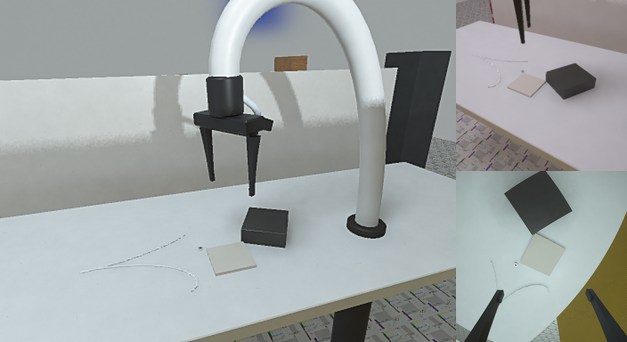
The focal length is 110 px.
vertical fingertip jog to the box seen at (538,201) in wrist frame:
118 mm up
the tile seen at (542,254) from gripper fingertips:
159 mm
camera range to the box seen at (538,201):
204 mm
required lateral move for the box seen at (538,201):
Left
